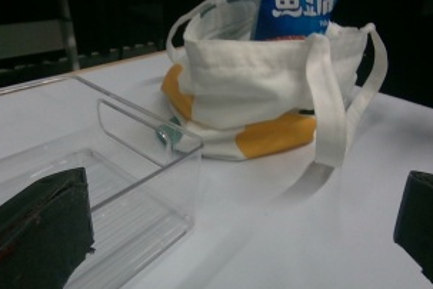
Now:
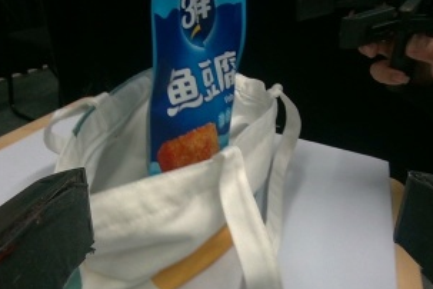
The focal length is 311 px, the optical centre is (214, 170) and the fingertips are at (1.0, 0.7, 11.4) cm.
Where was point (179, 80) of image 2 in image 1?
out of view
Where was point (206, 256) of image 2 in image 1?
[282, 139]
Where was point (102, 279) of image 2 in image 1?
[200, 127]
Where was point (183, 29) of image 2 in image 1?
out of view
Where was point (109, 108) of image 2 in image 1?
[225, 11]
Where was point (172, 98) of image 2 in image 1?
[277, 2]
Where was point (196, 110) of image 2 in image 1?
[294, 20]
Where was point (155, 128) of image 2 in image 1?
[260, 22]
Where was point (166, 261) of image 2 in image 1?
[254, 117]
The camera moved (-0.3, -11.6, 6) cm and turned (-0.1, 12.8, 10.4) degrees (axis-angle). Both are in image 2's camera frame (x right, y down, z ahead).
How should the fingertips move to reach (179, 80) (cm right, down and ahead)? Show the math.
Match in image 1: out of view, so can't triangulate
Depth ≈ 26.7 cm
Right of the camera = (x - centre x) * depth / focal length = (179 - 214) * 26.7 / 311 = -3.0 cm
Down from the camera = (y - centre y) * depth / focal length = (80 - 170) * 26.7 / 311 = -7.7 cm
Offset = (right, down, depth) - fingertips = (-3.0, -7.7, 26.7) - (1.0, 0.7, 11.4) = (-4.0, -8.4, 15.3) cm
If I closed now, would that point be between the fingertips? no
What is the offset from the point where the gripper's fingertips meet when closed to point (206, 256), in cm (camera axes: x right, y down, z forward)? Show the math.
Match in image 1: (282, 139)
Lens distortion: small
Corrected for the turn = (282, 139) rotated by (0.1, -12.8, -10.4) degrees = (205, 134)
Shift in y = 134 - 256 = -122 px
Pixels from centre = 134 - 170 = -36 px
Depth = (focal length * move down - pixels from centre * move ahead) / shift = (311 * (-11.6) - (-36) * 6) / (-122) = (-3607.6 - (-216)) / (-122) = -3391.6 / (-122) = 27.8 cm
Right of the camera = (x - centre x) * depth / focal length = (206 - 214) * 27.8 / 311 = -0.7 cm
Down from the camera = (y - centre y) * depth / focal length = (256 - 170) * 27.8 / 311 = 7.7 cm
Offset = (right, down, depth) - fingertips = (-0.7, 7.7, 27.8) - (1.0, 0.7, 11.4) = (-1.7, 7.0, 16.4) cm
If I closed now, would that point be between the fingertips? no
